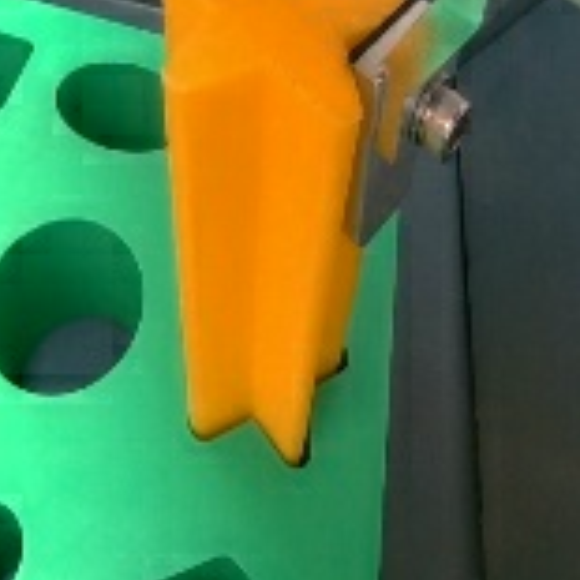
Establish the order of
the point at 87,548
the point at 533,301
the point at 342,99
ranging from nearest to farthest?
1. the point at 342,99
2. the point at 87,548
3. the point at 533,301

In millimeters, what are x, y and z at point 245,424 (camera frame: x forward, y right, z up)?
(175, -13, -30)

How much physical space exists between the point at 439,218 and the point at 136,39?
0.515 feet

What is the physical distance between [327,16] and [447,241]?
18.3 centimetres

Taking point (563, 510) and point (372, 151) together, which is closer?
point (372, 151)

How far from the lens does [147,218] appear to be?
20.7cm

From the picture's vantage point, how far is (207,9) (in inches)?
4.53

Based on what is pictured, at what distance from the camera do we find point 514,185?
28.0 centimetres

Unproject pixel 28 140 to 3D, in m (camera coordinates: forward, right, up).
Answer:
(0.213, -0.097, 0.042)

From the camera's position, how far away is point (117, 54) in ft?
0.80

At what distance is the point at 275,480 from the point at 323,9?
0.10m

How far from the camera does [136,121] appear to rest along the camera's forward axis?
0.840ft

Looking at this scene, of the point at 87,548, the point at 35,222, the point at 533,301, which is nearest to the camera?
the point at 87,548

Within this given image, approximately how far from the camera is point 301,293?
13.4 centimetres

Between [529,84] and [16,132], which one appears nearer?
[16,132]

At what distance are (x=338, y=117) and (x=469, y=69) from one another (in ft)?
0.86

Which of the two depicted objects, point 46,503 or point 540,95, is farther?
point 540,95

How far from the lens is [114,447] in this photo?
0.17 m

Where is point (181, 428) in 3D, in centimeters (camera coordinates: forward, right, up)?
(17.3, -3.2, -3.0)

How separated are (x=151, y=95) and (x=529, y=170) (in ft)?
0.58

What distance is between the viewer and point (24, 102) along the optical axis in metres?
0.22

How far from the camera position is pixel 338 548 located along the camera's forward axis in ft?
0.53
